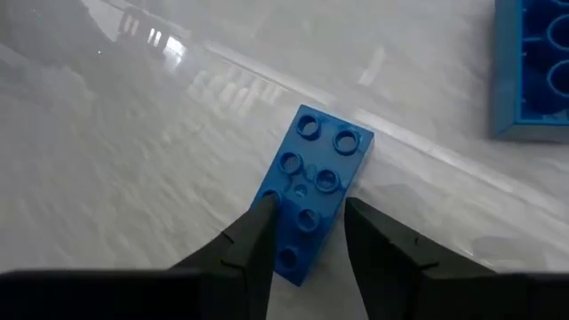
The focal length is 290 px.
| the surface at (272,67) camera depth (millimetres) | 150 |
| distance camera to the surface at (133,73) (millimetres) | 179 |
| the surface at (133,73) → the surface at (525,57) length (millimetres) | 194 |
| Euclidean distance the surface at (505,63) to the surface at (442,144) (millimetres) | 35 |
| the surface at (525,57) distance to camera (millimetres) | 98 |
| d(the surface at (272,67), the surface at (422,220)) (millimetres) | 101 |
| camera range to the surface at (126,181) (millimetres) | 166 |
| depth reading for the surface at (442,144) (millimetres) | 119 |
